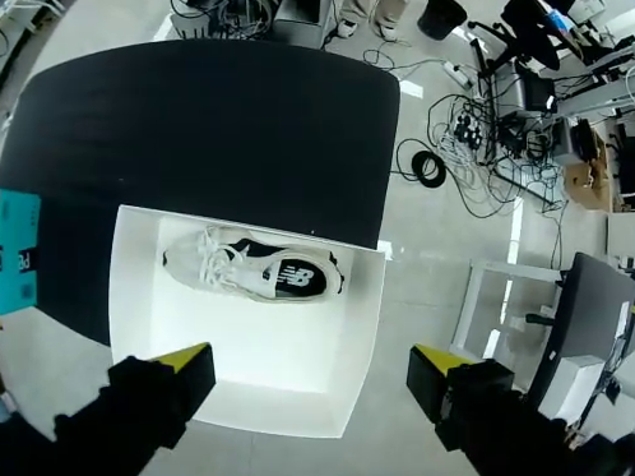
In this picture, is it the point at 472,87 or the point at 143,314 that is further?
the point at 472,87

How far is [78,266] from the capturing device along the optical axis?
0.41 m

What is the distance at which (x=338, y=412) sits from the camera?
15.19 inches

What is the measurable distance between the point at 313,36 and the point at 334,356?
4.136ft

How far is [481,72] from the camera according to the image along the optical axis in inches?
52.14

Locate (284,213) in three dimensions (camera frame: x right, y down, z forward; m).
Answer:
(-0.056, -0.042, 0.465)

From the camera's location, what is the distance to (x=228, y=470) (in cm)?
119.6

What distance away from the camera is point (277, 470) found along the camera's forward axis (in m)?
1.23

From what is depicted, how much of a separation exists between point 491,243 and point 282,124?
1.45 meters

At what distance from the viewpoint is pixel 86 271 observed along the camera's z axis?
1.366 feet

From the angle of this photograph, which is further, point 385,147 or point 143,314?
point 385,147

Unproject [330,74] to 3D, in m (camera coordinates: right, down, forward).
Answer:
(0.030, -0.331, 0.473)

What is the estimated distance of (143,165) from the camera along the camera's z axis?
432 mm

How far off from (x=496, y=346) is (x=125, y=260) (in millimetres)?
1943

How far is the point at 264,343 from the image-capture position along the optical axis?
45.9 cm

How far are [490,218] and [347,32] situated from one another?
1366mm
